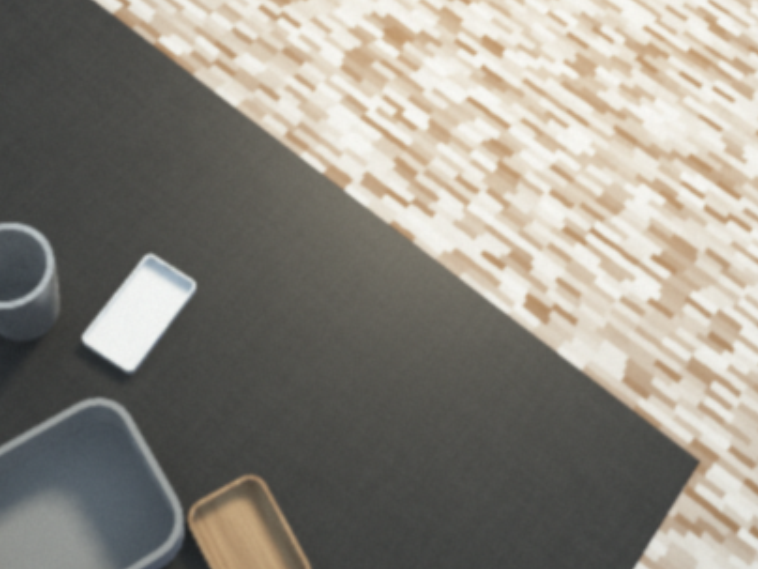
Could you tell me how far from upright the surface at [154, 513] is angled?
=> Roughly 90°
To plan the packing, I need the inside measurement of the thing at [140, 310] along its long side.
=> Roughly 94 mm
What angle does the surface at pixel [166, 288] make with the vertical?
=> Roughly 90°
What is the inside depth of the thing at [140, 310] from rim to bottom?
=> Roughly 8 mm
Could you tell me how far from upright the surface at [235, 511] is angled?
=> Roughly 90°
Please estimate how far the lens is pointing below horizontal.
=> Roughly 66°
